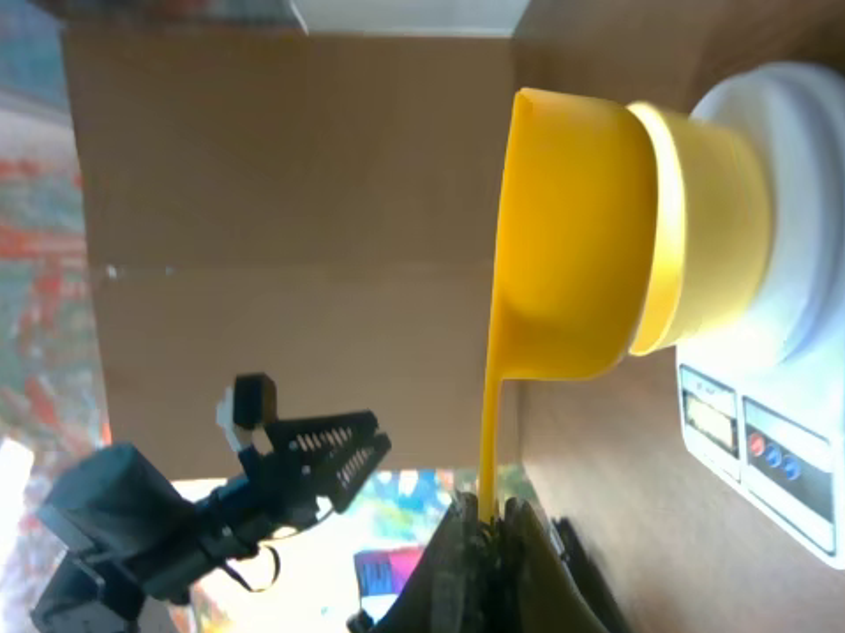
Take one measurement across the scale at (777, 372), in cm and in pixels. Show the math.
Physical size ≈ 21.6 cm
Edges: (770, 516), (799, 64)
Apparent size = √((799 − 770)² + (516 − 64)²) = 453 px
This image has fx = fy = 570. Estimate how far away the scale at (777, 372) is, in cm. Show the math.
Depth = focal length × physical size ÷ apparent size = 570 × 21.6 ÷ 453 = 27.2 cm
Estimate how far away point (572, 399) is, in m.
0.729
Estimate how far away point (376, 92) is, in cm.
101.3
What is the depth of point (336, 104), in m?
1.005
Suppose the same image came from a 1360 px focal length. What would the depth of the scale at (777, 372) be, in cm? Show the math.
Depth = focal length × physical size ÷ apparent size = 1360 × 21.6 ÷ 453 = 64.8 cm
